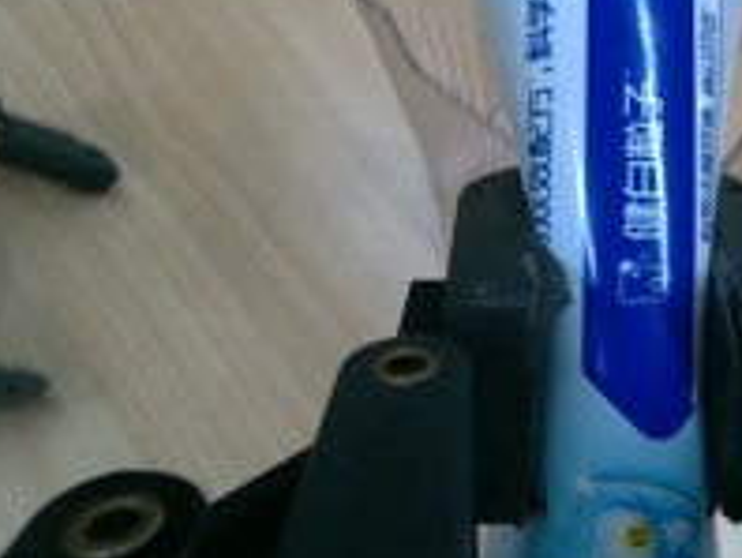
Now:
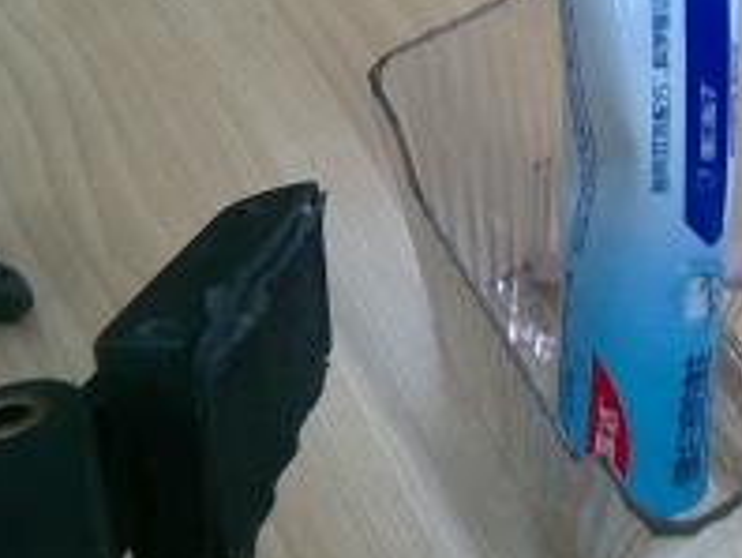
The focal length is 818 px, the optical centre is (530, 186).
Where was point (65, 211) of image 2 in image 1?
[125, 102]
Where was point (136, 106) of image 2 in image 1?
[166, 10]
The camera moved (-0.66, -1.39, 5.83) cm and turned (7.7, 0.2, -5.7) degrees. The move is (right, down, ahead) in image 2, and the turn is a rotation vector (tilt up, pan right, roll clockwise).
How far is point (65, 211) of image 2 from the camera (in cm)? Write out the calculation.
Match in image 1: (125, 102)
Lens distortion: small
With the camera's turn undone = (125, 102) rotated by (-7.7, -0.2, 5.7) degrees = (130, 172)
Parallax in x = 130 - 65 = 65 px
Pixels from centre = 130 - 530 = -400 px
Depth = (focal length * move right - pixels from centre * move ahead) / parallax = (818 * (-0.66) - (-400) * 5.83) / 65 = (-539.88 - (-2332)) / 65 = 1792.12 / 65 = 27.6 cm
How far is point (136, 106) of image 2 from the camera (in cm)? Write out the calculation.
Match in image 1: (166, 10)
Lens distortion: small
With the camera's turn undone = (166, 10) rotated by (-7.7, -0.2, 5.7) degrees = (184, 88)
Parallax in x = 184 - 136 = 48 px
Pixels from centre = 184 - 530 = -346 px
Depth = (focal length * move right - pixels from centre * move ahead) / parallax = (818 * (-0.66) - (-346) * 5.83) / 48 = (-539.88 - (-2017.18)) / 48 = 1477.3 / 48 = 30.8 cm
